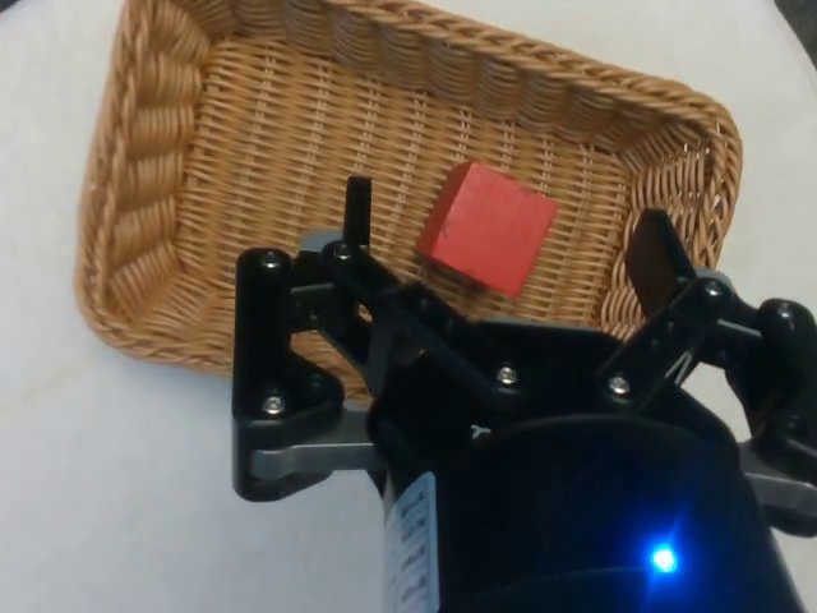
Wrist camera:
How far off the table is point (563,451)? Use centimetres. 32.5 centimeters
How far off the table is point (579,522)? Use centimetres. 33.6 centimeters
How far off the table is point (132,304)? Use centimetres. 4.2 centimeters
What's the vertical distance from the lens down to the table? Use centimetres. 43.2 centimeters
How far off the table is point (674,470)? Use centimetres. 33.0 centimeters
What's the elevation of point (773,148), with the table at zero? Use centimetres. 0.0 centimeters
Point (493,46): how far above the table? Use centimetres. 6.0 centimeters
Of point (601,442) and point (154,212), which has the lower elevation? Point (154,212)
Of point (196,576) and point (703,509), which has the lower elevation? Point (196,576)
